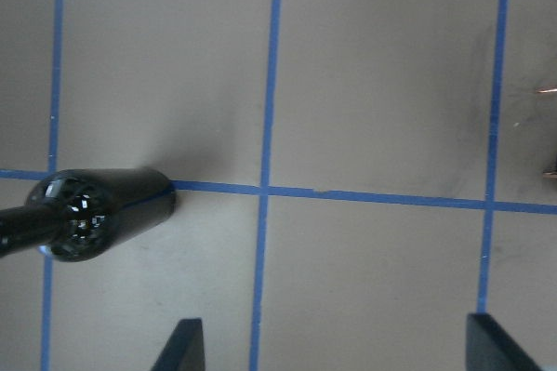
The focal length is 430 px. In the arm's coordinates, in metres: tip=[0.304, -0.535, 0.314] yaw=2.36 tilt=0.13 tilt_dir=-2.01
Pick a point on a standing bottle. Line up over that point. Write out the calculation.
Standing bottle: pixel (93, 213)
Spot straight below the gripper: (325, 229)
Offset right in the image ≈ -0.172 m
Offset up in the image ≈ 0.033 m
Image right, in the arm's axes = (cos(yaw), sin(yaw)) = (cos(2.36), sin(2.36)) = (-0.710, 0.704)
Image up, in the arm's axes = (-sin(yaw), cos(yaw)) = (-0.704, -0.710)
Move = offset right × image right + offset up × image up = -0.172 × (-0.710, 0.704) + 0.033 × (-0.704, -0.710) = (0.099, -0.145) m
Goal = tip + move = (0.304, -0.535) + (0.099, -0.145) = (0.403, -0.680) m
Length of the move = √(0.099² + (-0.145)²) = 0.176 m
Lined up to begin with (within 0.02 m)? 0.176 ≥ 0.02, so no
